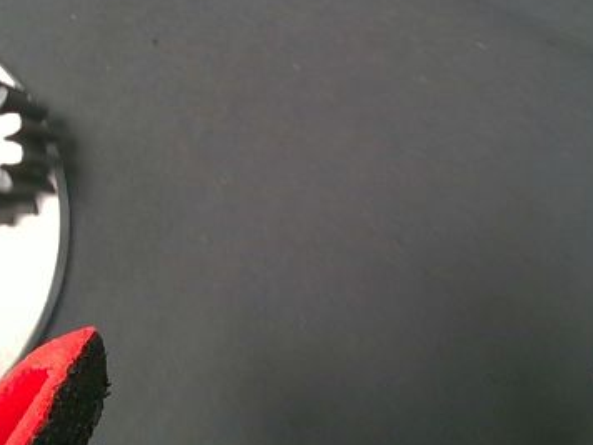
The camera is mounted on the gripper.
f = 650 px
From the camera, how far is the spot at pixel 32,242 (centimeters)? 19 cm
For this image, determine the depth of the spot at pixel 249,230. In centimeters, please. 19 cm
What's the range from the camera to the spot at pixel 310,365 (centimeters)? 19 cm
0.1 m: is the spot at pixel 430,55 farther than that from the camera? yes
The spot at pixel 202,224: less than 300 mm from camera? yes
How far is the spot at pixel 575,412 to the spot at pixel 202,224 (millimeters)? 123 mm
